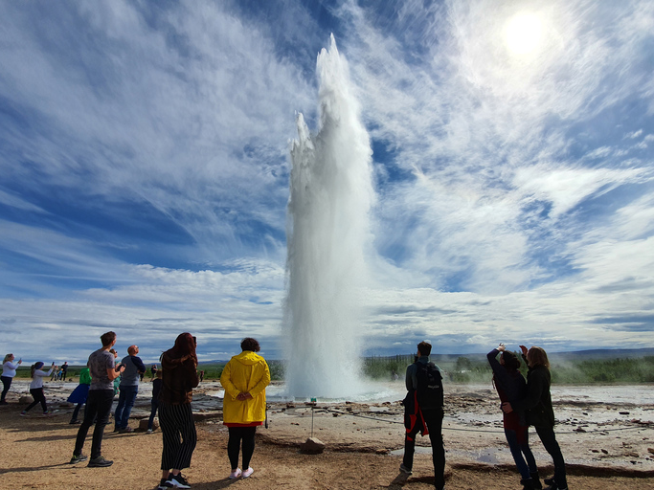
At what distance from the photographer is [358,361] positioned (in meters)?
22.8

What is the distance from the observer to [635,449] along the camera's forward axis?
832cm

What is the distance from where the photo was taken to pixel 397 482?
602 centimetres

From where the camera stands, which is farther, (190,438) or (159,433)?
(159,433)

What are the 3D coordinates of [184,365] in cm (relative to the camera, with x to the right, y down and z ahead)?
(-211, 178, 584)

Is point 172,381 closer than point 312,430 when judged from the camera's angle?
Yes

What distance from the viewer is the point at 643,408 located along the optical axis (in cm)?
1615

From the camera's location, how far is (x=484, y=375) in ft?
125

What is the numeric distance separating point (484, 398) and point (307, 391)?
902 cm

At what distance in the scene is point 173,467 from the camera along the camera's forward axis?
18.4 ft

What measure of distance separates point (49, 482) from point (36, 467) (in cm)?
145

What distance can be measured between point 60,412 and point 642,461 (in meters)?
17.3

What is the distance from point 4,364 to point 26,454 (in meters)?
9.69

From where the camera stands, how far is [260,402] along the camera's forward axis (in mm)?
6029

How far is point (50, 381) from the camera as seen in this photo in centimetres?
3707

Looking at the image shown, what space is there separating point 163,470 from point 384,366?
4522 cm

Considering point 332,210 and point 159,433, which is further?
point 332,210

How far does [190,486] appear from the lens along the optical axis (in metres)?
5.72

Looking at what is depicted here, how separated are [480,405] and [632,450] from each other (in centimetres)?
940

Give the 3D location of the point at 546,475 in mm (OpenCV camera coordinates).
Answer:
(3782, 3975, 6713)

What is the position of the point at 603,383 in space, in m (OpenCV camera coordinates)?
(22.27, 11.15, 31.26)

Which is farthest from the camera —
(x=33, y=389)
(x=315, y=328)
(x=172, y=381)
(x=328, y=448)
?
(x=315, y=328)

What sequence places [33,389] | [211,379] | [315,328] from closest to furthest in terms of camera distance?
[33,389] < [315,328] < [211,379]
